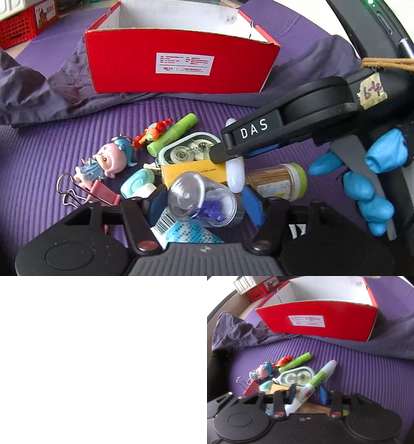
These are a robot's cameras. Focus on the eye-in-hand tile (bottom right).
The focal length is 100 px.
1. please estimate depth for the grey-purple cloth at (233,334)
~26.3 centimetres
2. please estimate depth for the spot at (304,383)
~18.8 centimetres
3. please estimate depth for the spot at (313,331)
~22.4 centimetres
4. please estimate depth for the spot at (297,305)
~15.5 centimetres
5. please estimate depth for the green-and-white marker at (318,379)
~15.6 centimetres
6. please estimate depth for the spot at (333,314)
~15.4 centimetres
